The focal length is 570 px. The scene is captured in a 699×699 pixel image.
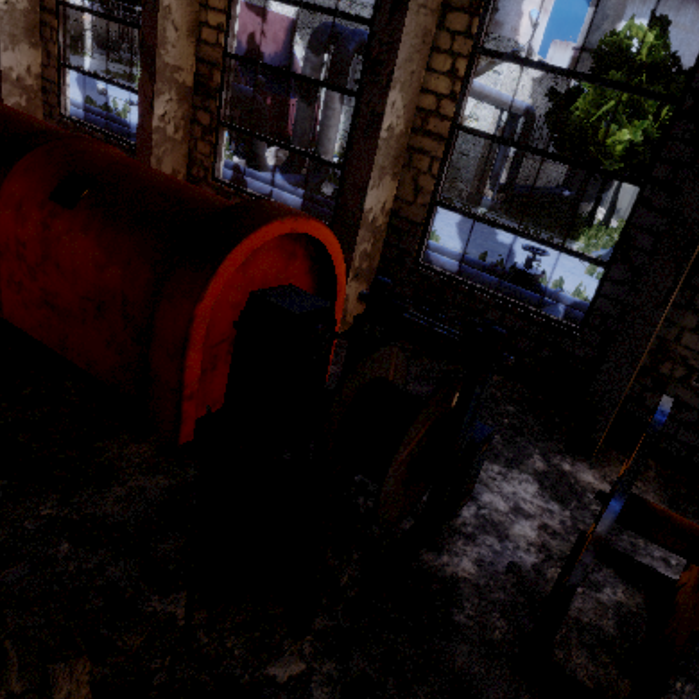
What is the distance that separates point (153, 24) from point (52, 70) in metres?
4.21

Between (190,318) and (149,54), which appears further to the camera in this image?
(149,54)

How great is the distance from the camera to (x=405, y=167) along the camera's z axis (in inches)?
357

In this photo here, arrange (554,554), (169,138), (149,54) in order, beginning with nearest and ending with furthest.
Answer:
1. (554,554)
2. (149,54)
3. (169,138)

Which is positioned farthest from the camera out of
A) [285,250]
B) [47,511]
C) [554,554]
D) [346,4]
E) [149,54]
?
[346,4]

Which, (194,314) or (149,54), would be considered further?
(149,54)

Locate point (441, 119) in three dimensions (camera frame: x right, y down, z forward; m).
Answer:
(1.38, -3.26, 8.60)

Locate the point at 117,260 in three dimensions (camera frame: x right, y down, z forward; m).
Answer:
(-2.26, -0.83, 6.08)

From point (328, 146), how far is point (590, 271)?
1111 cm

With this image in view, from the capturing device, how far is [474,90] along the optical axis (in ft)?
79.0

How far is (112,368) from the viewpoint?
6.46 metres

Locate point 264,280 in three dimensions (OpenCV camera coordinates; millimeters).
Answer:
(-871, -691, 6340)

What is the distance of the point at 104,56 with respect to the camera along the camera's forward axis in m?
61.0

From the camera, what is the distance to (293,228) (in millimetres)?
5951

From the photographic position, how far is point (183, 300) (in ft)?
17.6

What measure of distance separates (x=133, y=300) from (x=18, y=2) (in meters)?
10.1

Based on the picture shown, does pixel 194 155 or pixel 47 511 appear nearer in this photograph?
pixel 47 511

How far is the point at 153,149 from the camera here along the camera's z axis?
11.0 metres

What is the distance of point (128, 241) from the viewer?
6072 mm

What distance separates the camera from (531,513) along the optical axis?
20.2ft

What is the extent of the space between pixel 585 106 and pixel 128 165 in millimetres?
26264

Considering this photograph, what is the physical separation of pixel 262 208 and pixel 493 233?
2103 centimetres

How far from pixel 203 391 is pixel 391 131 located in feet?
15.5
